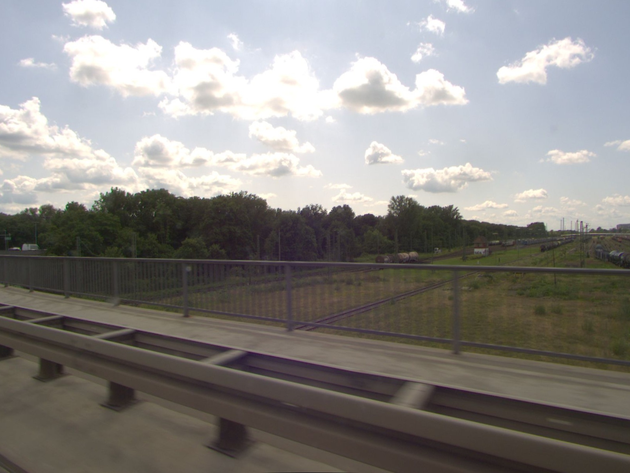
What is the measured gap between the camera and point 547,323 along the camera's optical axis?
4335cm

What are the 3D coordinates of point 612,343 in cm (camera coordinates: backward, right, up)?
(-3530, 2681, -926)

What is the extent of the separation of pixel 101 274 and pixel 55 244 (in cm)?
8347

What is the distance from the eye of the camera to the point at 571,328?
40776 millimetres

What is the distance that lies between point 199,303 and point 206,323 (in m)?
40.7

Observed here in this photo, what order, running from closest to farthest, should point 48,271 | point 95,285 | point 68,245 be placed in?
1. point 95,285
2. point 48,271
3. point 68,245

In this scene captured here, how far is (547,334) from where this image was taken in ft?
126

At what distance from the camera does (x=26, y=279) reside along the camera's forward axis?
1127 cm

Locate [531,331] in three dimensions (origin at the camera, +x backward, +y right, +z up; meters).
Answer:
(-40.03, 22.24, -9.37)

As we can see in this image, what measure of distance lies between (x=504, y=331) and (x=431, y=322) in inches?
304

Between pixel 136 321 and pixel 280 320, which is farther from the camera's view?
pixel 280 320

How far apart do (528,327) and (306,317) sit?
2487 cm

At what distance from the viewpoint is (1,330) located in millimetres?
4075

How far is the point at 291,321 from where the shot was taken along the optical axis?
46.4 metres

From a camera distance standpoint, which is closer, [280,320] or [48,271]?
[48,271]

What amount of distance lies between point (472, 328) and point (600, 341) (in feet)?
35.9

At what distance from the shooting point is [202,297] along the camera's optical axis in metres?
6.65

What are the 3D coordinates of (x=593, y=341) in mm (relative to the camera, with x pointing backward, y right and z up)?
(-36378, 25900, -9348)

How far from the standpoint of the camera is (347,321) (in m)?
45.6

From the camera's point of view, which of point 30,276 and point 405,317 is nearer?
point 30,276

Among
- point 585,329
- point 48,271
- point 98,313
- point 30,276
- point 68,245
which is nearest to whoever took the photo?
point 98,313

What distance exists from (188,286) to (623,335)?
4537 cm

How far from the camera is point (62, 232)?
78.1m
